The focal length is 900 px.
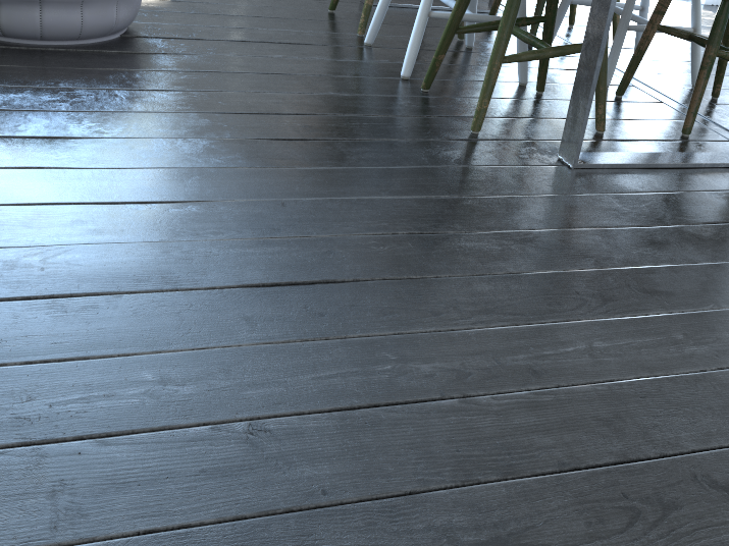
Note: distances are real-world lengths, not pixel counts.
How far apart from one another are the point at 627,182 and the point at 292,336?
3.71ft

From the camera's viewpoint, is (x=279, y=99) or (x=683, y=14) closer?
(x=279, y=99)

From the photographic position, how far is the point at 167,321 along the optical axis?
55.2 inches

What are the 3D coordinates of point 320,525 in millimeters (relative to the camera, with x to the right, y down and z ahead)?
(-50, 290, 1064)

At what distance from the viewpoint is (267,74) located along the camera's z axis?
2605 mm

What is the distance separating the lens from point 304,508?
1088 millimetres

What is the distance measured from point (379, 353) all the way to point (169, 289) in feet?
1.20

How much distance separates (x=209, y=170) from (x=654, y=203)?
1.03 metres

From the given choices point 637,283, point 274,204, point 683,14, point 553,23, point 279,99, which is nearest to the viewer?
point 637,283

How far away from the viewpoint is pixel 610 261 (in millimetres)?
1774

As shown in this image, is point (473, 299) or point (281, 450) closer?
point (281, 450)

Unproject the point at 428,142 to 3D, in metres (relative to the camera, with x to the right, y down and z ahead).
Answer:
(0.16, -0.33, 2.26)

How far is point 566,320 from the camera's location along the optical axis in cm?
155

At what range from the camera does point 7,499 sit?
105 cm

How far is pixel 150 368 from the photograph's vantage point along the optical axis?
1.29m

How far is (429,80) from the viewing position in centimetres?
263

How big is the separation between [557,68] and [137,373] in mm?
2249

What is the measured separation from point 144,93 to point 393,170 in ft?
2.39

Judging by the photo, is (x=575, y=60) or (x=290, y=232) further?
(x=575, y=60)

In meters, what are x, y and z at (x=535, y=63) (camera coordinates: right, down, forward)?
(0.61, -0.75, 3.13)

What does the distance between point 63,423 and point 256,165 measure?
3.08ft

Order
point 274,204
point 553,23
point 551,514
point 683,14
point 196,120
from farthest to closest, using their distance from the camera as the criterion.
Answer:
point 683,14 → point 553,23 → point 196,120 → point 274,204 → point 551,514

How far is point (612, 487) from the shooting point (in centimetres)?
118
